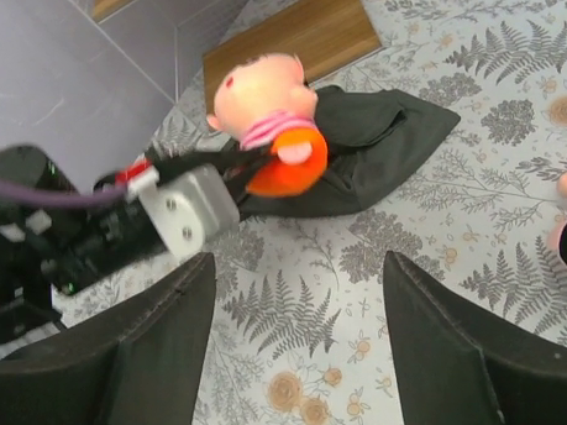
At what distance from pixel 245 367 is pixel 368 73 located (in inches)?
16.41

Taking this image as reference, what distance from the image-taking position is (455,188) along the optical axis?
52.7 cm

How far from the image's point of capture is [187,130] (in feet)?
2.635

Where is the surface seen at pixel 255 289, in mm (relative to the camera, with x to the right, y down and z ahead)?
(-34, 94, 595)

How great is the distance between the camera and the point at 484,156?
1.728ft

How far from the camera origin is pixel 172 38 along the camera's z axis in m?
0.845

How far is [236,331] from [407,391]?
484 millimetres

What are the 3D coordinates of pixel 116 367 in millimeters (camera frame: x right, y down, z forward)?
(-25, 23, 73)

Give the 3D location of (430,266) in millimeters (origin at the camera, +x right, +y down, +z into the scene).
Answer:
(153, 56, 502)

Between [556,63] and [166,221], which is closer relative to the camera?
[166,221]

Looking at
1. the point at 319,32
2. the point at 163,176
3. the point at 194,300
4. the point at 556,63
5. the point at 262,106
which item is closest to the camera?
the point at 194,300

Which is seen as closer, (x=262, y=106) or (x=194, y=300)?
(x=194, y=300)

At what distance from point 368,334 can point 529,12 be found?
441 mm

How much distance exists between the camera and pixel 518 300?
1.462 ft

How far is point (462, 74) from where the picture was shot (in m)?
0.589

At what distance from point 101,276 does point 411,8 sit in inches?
22.22

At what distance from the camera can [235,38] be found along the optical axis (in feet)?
2.732

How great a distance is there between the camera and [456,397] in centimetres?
7.8

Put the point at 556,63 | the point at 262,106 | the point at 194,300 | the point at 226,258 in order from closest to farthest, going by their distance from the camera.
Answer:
the point at 194,300 < the point at 262,106 < the point at 556,63 < the point at 226,258

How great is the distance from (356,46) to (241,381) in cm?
47.1

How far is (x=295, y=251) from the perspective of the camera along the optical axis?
591mm

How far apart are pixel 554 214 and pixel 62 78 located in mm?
691

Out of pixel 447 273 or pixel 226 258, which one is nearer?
pixel 447 273
